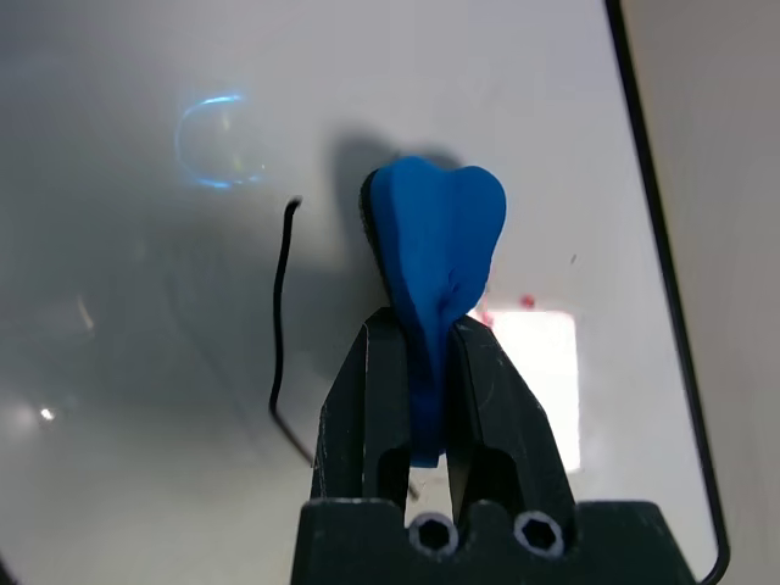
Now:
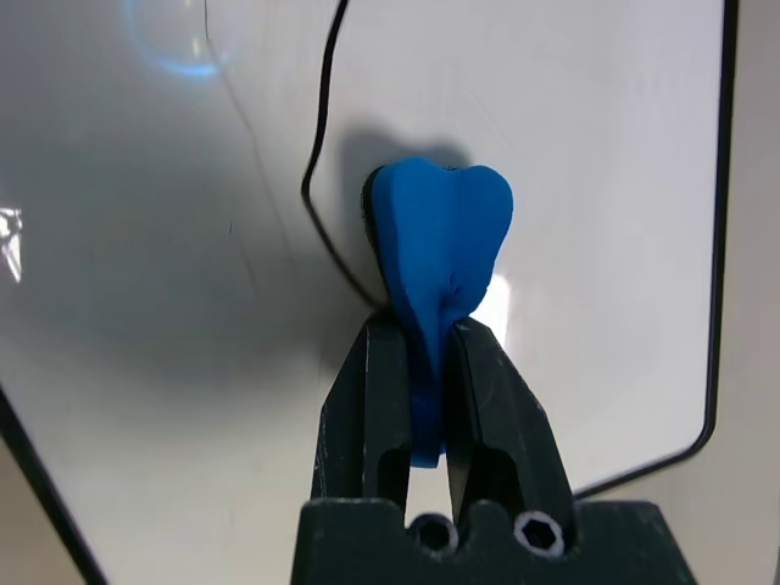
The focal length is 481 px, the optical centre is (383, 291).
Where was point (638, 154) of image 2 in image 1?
[607, 303]
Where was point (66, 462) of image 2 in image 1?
out of view
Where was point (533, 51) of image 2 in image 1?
hidden
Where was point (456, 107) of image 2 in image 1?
hidden
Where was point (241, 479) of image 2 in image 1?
out of view
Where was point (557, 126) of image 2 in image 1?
[523, 298]
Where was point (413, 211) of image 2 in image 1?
moved
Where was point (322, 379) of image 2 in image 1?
hidden
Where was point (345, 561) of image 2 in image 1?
on the gripper
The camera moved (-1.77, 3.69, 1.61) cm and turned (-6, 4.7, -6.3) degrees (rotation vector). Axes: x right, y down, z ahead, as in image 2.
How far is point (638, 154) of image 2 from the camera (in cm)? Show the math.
Match in image 1: (607, 303)
Lens distortion: small
Without the rotation = (607, 303) rotated by (6, -4.7, 6.3) degrees = (561, 275)
Disparity in y = 275 − 154 = 121 px
Pixels from centre = 275 − 291 = -16 px
Depth = (focal length × move down − pixels from centre × move ahead) ÷ disparity = (481 × 3.69 − (-16) × 1.61) ÷ 121 = (1774.89 − (-25.76)) ÷ 121 = 1800.65 ÷ 121 = 14.9 cm
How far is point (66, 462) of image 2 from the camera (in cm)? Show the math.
Match in image 1: out of view, so can't triangulate
Depth by eye ≈ 12.1 cm
